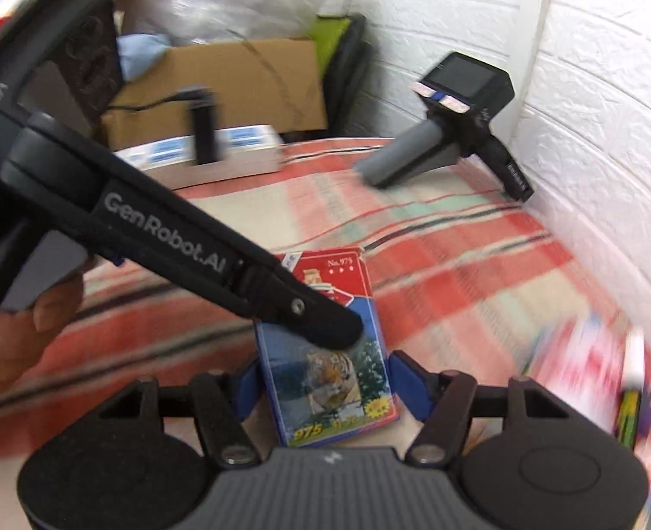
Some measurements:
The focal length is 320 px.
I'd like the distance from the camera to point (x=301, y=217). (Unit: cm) around 25.0 cm
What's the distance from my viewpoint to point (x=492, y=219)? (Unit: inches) around 10.9 in
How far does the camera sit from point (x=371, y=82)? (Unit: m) around 0.583 m
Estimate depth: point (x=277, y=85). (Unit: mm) around 413 mm
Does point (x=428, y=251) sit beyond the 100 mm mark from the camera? yep
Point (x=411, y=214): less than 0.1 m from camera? nope
